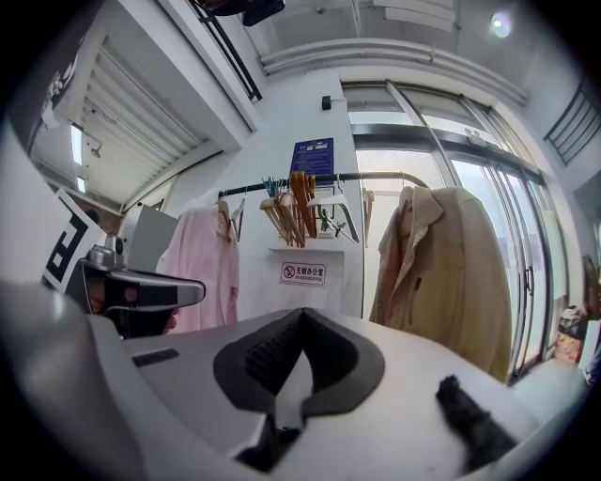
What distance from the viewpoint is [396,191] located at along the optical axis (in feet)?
3.311

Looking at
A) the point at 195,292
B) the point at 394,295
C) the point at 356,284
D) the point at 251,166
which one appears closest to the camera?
the point at 195,292

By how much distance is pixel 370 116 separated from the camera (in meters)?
1.547

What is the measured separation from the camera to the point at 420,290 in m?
0.243

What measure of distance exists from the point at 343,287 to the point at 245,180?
1.064m

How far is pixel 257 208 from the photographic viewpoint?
95.2cm

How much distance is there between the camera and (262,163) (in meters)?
1.079

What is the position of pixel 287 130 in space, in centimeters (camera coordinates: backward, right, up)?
(-114.0, -12.4, 102.8)

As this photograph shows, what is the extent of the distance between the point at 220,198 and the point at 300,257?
51.7cm

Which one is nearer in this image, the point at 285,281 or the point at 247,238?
the point at 285,281

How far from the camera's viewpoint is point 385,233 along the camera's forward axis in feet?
1.491

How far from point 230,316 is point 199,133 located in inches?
84.63

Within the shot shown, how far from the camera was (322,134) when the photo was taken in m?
0.986

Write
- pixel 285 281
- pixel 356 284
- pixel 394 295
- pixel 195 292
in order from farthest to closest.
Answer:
1. pixel 285 281
2. pixel 356 284
3. pixel 394 295
4. pixel 195 292

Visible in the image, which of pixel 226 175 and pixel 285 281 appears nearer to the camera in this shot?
pixel 285 281

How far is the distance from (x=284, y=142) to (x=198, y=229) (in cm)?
107.6

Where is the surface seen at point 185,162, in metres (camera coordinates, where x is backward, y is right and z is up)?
(-1.571, -1.678, 1.122)

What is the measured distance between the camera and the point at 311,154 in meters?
0.934

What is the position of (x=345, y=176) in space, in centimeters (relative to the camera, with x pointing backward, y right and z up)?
(-45.4, 15.2, 21.8)

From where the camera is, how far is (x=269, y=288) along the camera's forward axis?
785 mm

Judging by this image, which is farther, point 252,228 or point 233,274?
point 252,228

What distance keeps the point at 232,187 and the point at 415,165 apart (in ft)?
5.769

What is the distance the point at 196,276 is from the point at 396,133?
6.387ft
